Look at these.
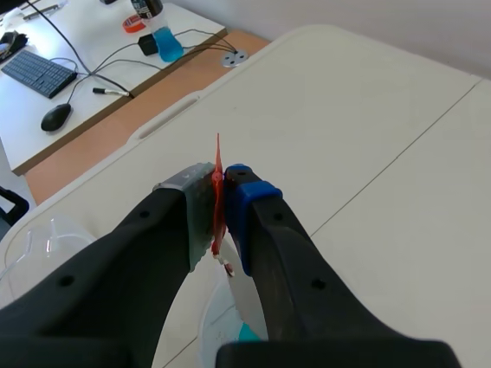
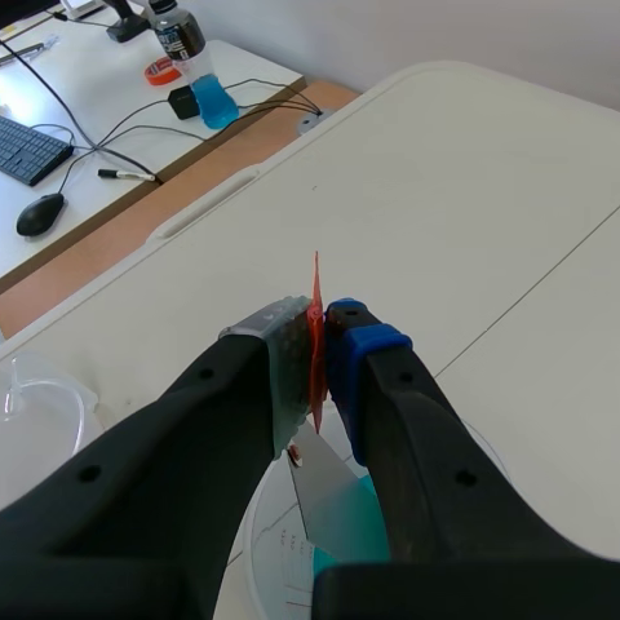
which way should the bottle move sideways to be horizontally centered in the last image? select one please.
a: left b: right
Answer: b
